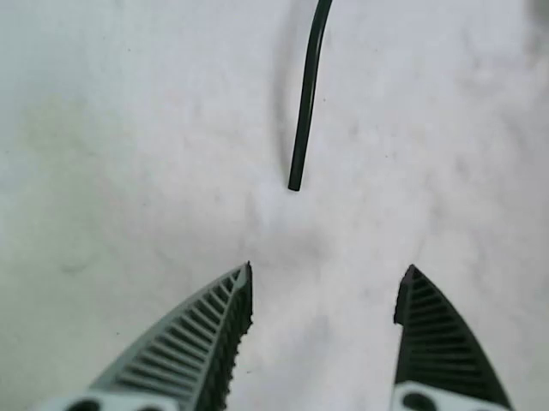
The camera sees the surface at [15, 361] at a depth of 17 cm.
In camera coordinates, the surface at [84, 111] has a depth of 18 cm.
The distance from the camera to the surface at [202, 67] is 17 cm.
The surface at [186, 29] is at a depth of 17 cm.
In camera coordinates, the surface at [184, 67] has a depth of 17 cm.
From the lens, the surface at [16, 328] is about 17 cm away.
